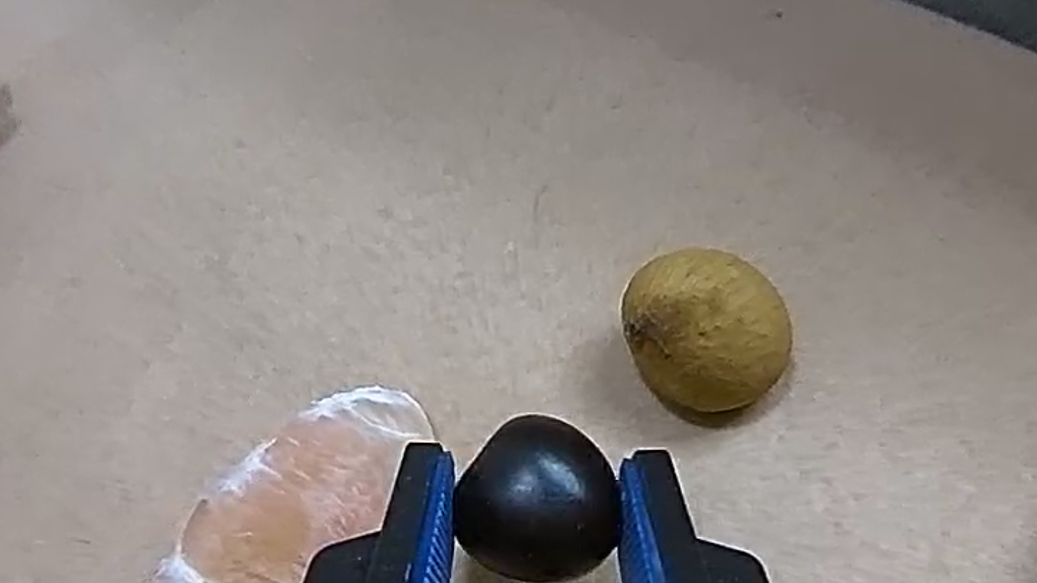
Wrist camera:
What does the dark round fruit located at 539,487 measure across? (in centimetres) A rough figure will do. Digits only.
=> 2
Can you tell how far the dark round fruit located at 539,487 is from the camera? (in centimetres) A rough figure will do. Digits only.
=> 11
